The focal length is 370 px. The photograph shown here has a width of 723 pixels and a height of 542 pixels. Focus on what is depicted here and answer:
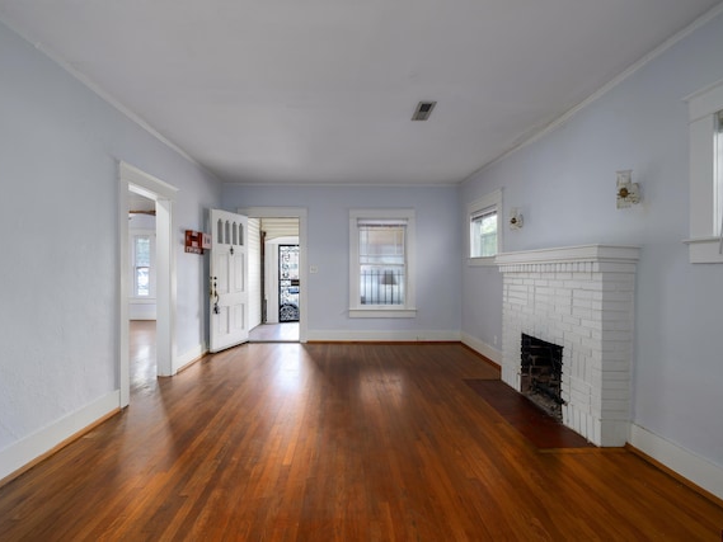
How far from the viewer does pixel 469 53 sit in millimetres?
2528

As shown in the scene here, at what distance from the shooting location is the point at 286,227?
856 cm

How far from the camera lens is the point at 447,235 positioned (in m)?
6.37

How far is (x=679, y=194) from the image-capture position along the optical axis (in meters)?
2.38

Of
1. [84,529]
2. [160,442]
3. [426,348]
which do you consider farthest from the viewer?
[426,348]

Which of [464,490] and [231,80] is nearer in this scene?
[464,490]

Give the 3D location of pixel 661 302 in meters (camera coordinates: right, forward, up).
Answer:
(1.98, 2.50, -0.21)

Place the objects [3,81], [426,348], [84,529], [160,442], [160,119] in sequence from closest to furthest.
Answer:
1. [84,529]
2. [3,81]
3. [160,442]
4. [160,119]
5. [426,348]

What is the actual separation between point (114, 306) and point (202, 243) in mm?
1981

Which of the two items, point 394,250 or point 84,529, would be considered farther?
point 394,250

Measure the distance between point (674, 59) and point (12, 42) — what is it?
13.5 feet

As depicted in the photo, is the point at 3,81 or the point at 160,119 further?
the point at 160,119

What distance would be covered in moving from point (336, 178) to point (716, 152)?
4.53 meters

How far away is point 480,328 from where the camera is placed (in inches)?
218

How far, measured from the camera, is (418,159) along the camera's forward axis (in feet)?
16.0

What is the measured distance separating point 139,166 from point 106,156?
0.52 meters

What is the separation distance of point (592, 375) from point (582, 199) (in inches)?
59.4

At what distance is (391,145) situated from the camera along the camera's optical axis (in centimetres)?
433

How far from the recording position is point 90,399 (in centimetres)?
289

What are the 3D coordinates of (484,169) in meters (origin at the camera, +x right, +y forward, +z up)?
(1.78, 5.39, 1.47)

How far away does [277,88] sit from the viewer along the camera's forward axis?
2929 mm

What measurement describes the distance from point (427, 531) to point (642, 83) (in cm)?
319

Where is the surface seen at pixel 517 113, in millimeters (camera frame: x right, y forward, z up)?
(1468, 3520, 1486)
